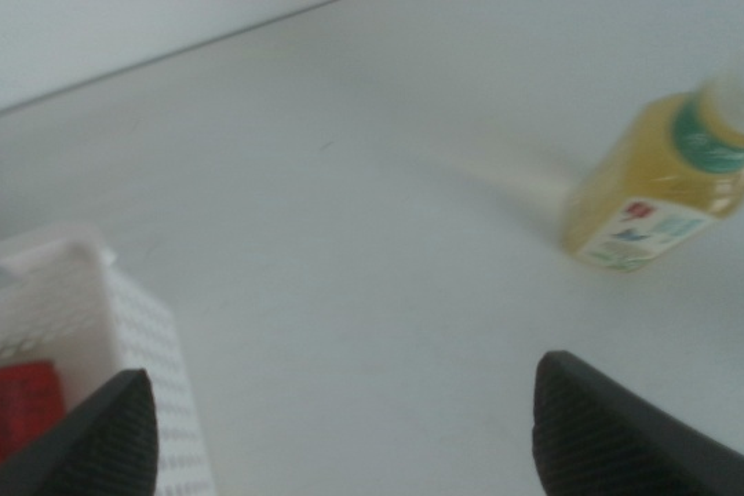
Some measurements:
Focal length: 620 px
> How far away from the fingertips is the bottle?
24.2 cm
